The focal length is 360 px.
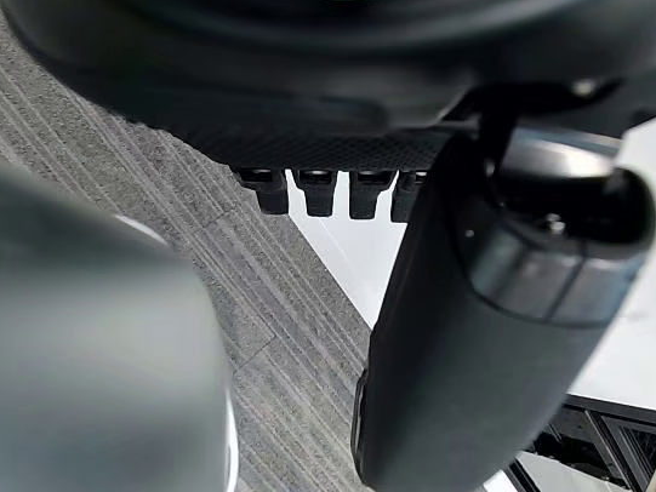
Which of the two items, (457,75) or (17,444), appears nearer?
(457,75)

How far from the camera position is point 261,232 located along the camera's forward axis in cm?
62.5

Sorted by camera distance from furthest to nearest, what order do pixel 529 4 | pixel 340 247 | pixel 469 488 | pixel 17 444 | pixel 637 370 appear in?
pixel 340 247 > pixel 637 370 > pixel 17 444 > pixel 469 488 > pixel 529 4

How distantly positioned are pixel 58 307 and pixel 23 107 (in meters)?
0.52

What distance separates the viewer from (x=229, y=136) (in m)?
0.08

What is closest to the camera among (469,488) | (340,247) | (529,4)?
(529,4)

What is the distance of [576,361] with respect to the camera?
0.05 meters

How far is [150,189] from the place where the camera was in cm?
57.1

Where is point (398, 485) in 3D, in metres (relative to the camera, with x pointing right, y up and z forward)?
(0.014, -0.047, 0.067)

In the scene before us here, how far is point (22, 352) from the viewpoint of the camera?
120 mm

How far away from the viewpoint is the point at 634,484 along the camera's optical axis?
367mm

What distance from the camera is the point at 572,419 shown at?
390 mm

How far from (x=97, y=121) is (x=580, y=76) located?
644 millimetres

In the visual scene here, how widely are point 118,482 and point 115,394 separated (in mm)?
40

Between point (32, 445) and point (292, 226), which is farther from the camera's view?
point (292, 226)

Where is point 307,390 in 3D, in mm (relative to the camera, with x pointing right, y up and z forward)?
(-35, -253, 614)

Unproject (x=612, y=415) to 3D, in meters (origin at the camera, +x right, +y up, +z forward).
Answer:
(0.289, -0.171, 0.339)

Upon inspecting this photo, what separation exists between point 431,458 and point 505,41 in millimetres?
64

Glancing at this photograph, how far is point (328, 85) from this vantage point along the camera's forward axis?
49 mm

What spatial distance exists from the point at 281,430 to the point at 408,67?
2.103 ft

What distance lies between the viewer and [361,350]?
0.66 m

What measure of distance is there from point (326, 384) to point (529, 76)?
2.110ft

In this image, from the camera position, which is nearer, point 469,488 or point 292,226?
point 469,488
